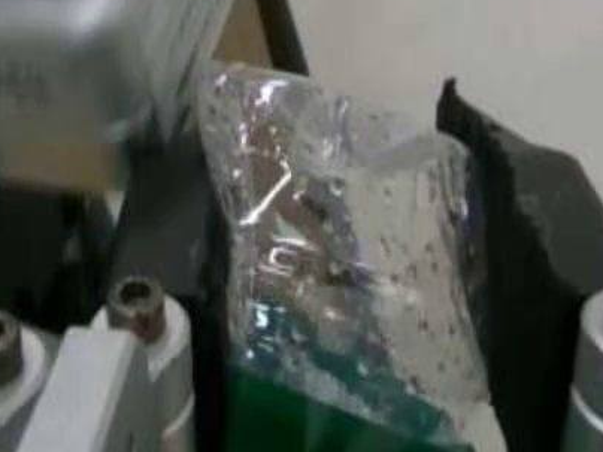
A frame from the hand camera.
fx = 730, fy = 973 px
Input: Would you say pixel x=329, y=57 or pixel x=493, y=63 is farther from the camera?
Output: I think pixel x=329, y=57.
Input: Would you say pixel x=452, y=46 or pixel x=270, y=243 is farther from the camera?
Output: I think pixel x=452, y=46.
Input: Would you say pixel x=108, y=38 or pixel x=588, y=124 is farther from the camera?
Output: I think pixel x=588, y=124.
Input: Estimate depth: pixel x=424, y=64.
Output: It's about 20.3 inches away.
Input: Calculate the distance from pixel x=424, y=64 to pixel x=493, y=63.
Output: Somewhere around 3.2 inches.
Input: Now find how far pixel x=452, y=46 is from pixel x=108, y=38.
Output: Roughly 15.4 inches in a straight line.
